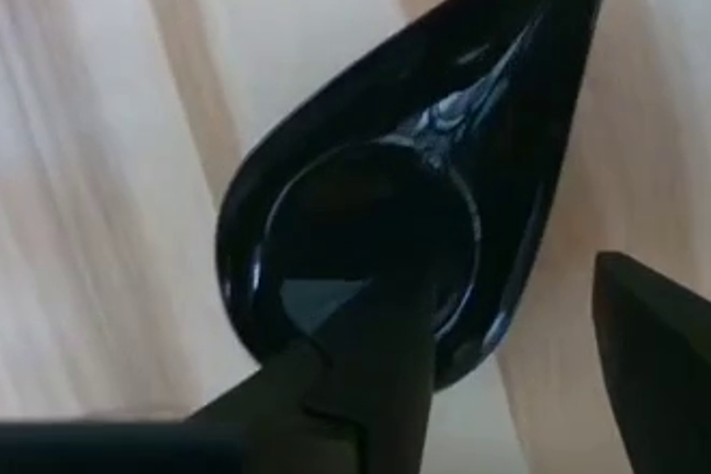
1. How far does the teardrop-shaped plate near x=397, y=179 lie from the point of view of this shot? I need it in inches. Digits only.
4.3
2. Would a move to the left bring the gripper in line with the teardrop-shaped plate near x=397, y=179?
Yes.
